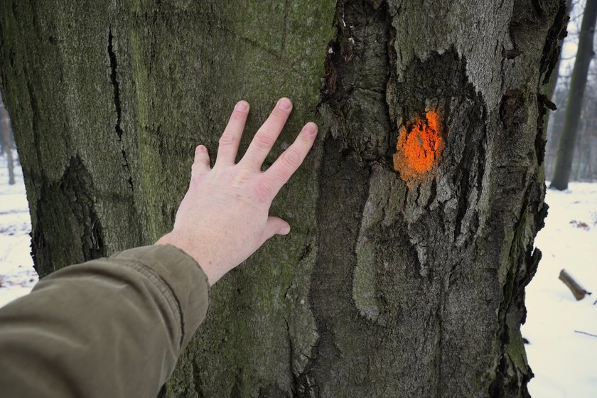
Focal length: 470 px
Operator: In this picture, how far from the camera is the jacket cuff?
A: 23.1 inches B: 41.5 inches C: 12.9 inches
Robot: A
